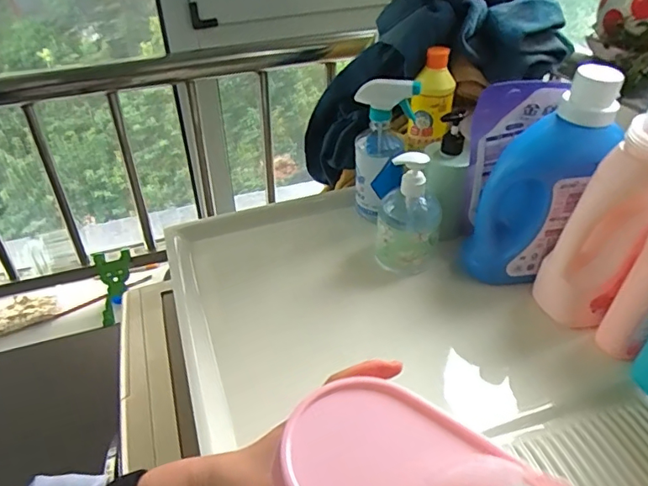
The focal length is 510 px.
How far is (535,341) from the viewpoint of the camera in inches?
25.30

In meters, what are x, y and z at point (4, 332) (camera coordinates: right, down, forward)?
(-0.676, 0.189, 1.068)

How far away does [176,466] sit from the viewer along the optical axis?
0.340 meters

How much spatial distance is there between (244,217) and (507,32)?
467mm

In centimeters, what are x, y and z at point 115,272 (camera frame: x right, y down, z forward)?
(-45.7, 6.3, 110.9)

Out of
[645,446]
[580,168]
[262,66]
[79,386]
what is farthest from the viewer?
[79,386]

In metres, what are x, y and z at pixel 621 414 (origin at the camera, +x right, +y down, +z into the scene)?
(0.323, 0.186, 0.562)

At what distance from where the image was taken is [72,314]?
110.5 cm

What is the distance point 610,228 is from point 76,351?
1015mm

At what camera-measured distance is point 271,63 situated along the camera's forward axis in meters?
0.950

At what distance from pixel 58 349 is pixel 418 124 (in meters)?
0.860

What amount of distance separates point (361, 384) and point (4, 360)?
101.2 centimetres

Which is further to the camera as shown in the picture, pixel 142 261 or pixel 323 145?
pixel 142 261

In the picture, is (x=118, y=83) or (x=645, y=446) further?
(x=118, y=83)

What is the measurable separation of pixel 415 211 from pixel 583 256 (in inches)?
8.40

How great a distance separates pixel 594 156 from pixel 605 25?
0.279m

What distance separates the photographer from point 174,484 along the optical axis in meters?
0.332

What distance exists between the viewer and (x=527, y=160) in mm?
623

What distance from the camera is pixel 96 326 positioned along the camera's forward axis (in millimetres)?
1079

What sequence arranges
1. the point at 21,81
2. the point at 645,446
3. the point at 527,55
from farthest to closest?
the point at 21,81 > the point at 527,55 > the point at 645,446

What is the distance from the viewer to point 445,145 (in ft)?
2.410

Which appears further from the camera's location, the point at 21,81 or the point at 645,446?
the point at 21,81

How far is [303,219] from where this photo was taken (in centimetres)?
85.3
